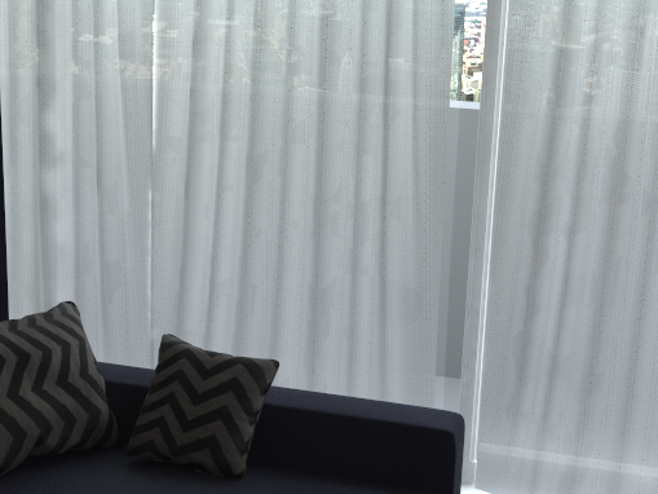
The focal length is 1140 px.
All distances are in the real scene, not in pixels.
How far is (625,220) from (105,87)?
194 centimetres

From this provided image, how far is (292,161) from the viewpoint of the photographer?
13.5 feet

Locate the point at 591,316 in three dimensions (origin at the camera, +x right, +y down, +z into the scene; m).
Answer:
(0.89, 0.23, 3.88)

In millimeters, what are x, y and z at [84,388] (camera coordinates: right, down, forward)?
(-767, 444, 3604)

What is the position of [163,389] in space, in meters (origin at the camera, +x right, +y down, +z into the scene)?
(-0.52, 0.45, 3.60)

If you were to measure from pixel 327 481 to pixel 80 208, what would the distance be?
5.05 ft

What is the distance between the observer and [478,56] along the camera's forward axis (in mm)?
3966

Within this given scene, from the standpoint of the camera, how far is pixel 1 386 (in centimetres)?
345

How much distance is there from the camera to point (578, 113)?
12.4ft

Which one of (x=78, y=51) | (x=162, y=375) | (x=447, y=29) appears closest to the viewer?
(x=162, y=375)

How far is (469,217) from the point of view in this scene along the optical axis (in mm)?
4097

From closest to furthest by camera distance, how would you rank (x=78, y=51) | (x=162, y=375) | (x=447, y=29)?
(x=162, y=375), (x=447, y=29), (x=78, y=51)

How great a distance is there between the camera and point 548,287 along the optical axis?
3937mm

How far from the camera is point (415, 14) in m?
3.86

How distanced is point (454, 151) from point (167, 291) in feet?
4.03

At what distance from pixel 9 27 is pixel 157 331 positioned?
1281 mm

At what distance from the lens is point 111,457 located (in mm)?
3640

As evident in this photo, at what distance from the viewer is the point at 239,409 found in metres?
3.52

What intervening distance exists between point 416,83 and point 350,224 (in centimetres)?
57

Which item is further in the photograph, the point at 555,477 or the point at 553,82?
the point at 555,477

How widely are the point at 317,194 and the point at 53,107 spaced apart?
3.57 feet

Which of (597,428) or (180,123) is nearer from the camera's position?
(597,428)

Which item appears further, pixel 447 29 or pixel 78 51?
pixel 78 51
